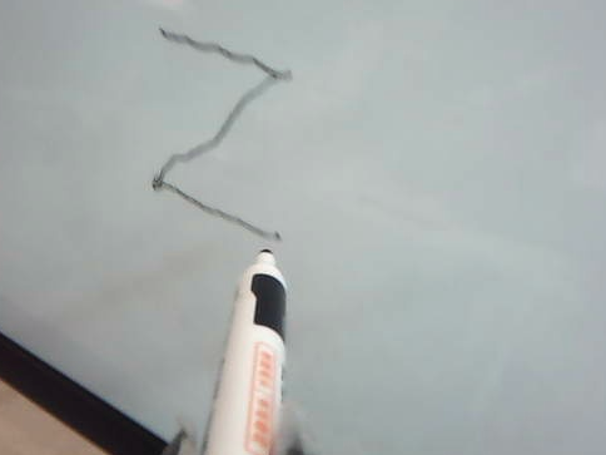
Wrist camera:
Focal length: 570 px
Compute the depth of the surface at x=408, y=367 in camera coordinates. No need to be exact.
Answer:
35cm
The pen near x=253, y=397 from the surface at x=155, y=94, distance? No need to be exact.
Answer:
32cm
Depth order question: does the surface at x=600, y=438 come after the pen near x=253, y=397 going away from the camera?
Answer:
yes
